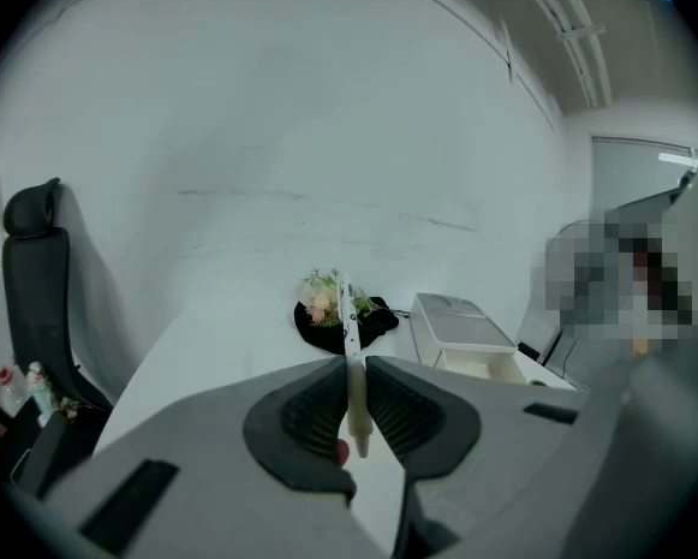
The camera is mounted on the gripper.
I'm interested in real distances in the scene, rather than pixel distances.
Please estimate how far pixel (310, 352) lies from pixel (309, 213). 0.339 metres
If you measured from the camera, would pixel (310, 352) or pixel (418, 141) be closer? Pixel (310, 352)
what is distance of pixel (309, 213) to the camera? 0.446 metres
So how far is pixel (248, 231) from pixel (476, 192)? 0.844 metres
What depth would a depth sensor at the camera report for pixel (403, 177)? 0.493 metres
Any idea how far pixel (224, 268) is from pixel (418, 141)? 0.688 metres
